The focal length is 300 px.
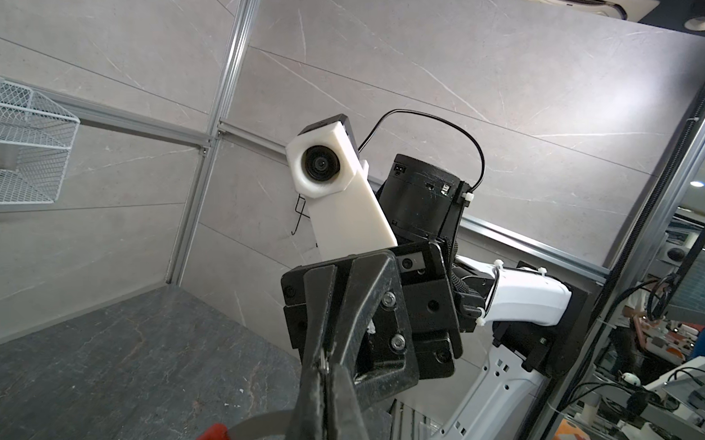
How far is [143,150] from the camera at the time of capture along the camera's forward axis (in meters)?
0.66

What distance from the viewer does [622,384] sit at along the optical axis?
67.2cm

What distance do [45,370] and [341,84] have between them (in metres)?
0.81

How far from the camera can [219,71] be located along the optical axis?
0.79 m

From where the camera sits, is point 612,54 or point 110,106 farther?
point 612,54

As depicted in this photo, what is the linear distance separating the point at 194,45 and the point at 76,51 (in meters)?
0.27

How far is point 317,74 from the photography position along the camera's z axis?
30.76 inches

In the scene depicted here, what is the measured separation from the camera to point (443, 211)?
248 mm

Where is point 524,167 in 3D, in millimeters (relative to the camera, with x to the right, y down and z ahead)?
(378, -109, 706)

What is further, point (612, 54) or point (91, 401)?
point (612, 54)

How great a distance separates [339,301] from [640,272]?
29.89 inches

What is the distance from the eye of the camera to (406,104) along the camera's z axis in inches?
29.33

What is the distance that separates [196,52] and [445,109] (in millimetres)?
611

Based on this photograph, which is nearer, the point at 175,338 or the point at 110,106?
the point at 110,106

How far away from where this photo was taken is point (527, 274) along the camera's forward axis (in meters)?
0.40

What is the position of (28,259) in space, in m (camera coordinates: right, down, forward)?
(-0.603, 0.069, 0.512)

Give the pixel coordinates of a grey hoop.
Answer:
(260, 426)

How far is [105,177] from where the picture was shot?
600mm
